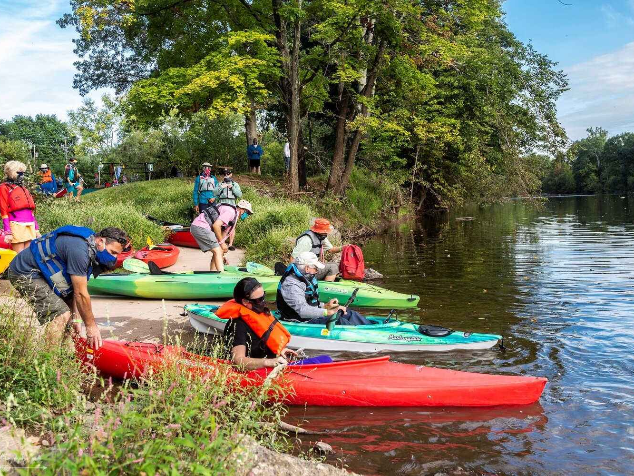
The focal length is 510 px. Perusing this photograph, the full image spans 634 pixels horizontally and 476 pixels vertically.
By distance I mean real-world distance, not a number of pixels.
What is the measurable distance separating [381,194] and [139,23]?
14175 mm

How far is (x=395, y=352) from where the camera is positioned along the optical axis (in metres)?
7.24

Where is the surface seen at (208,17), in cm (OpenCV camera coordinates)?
(-466, -941, 2179)

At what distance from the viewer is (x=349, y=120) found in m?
23.4

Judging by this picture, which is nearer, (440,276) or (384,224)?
(440,276)

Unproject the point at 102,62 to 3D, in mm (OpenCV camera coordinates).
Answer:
(-13824, -11320, 32948)

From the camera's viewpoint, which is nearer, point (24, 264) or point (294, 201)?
point (24, 264)

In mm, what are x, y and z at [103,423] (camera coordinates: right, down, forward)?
(-1357, 1180, 3241)

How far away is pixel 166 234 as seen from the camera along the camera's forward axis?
15.2 meters

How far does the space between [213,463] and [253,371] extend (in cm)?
243

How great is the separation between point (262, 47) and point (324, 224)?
39.3 ft

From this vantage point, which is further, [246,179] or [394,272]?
[246,179]

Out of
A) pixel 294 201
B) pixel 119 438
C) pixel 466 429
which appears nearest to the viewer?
pixel 119 438

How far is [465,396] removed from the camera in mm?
5733

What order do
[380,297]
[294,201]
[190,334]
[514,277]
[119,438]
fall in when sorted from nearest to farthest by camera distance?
[119,438]
[190,334]
[380,297]
[514,277]
[294,201]

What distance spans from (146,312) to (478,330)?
5703 mm

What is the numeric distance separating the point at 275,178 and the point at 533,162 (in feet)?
46.5

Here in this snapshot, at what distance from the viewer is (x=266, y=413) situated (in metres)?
4.35

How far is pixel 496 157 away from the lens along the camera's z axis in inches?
1038

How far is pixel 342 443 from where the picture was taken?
502 centimetres

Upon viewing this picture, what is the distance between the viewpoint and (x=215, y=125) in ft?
87.0

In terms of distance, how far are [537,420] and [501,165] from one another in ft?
76.5

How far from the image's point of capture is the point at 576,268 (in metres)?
13.6
